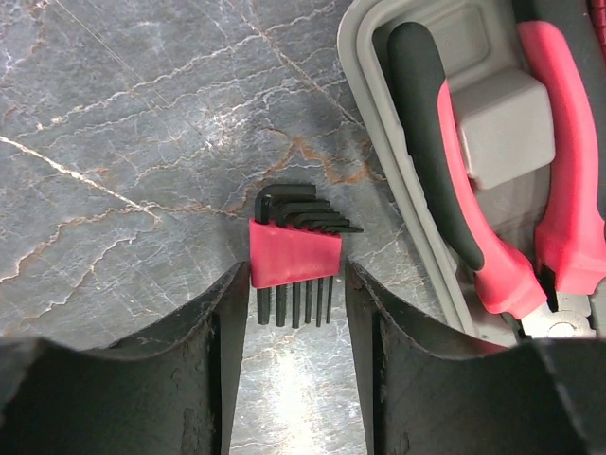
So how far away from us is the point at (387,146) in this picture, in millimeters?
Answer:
109
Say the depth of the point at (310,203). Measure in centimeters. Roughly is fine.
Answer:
14
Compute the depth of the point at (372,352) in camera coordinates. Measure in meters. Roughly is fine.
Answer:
0.10
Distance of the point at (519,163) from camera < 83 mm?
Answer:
nope
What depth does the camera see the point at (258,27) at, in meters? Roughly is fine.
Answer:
0.12
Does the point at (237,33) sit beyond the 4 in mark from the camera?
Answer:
yep
